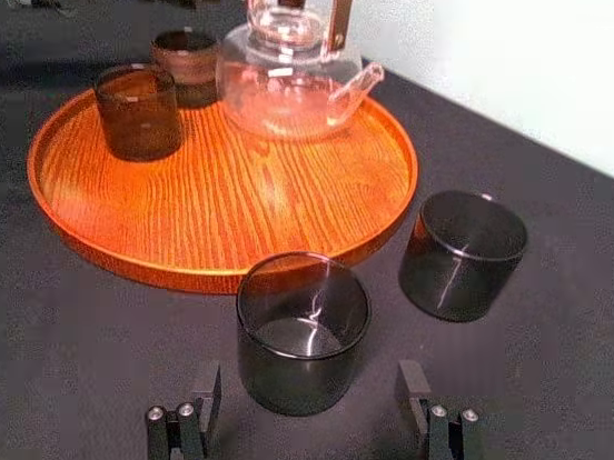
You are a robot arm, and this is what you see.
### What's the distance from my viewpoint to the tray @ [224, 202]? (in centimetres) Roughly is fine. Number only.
34

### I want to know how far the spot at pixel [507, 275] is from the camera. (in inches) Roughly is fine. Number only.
10

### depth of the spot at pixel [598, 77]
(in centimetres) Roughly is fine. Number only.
41

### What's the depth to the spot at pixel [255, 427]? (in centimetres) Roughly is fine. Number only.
22

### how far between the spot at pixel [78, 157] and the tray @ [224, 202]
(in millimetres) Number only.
141

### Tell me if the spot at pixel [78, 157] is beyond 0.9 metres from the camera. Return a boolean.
False

